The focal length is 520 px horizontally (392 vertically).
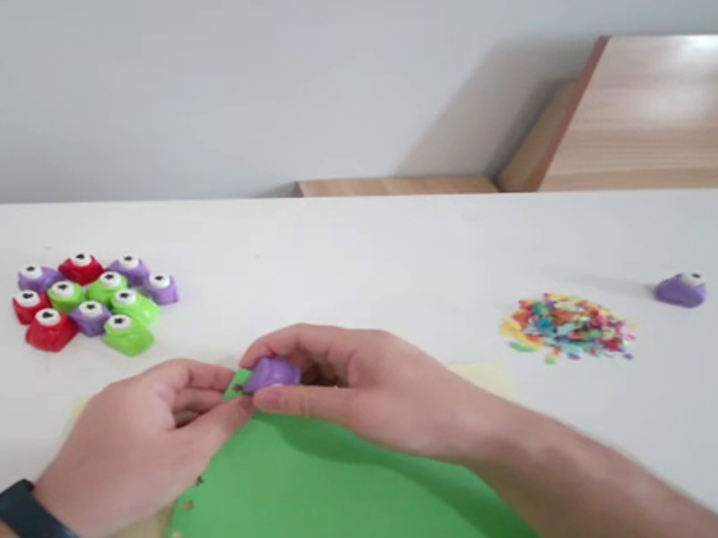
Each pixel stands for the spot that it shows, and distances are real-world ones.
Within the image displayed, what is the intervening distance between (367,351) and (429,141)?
916 mm

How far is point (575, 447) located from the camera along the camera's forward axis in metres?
0.248

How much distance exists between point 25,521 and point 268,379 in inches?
5.98

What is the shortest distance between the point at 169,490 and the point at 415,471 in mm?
154

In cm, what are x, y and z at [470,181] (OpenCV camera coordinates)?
(21.8, -23.4, 123.5)

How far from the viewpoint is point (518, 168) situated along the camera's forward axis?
114.0 centimetres

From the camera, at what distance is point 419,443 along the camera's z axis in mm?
246

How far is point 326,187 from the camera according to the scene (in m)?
1.109

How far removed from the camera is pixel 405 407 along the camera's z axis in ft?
0.810

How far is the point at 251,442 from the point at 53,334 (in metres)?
0.174

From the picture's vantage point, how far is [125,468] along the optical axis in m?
0.207

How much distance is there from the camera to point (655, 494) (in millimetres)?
245

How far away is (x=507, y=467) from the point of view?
0.252m

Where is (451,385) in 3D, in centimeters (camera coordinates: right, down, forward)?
(4.4, 7.6, 26.4)

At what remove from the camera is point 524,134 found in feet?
3.654

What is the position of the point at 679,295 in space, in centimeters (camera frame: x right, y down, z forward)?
(25.5, 3.5, 50.3)
